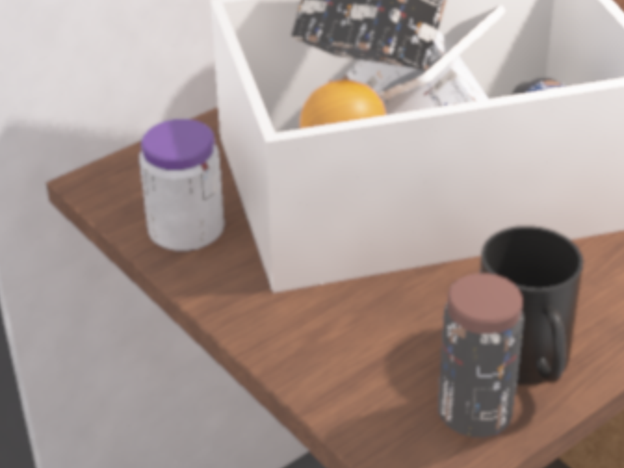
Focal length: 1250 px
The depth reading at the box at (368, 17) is 114.4 cm.
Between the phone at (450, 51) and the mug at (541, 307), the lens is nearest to the mug.
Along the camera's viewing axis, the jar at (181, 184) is 114.8 cm out.
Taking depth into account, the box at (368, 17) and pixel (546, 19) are 29.2 cm apart.
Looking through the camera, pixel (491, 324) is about 93.7 cm away.
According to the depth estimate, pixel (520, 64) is 138.0 cm from the camera.
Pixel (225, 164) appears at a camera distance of 131.4 cm.
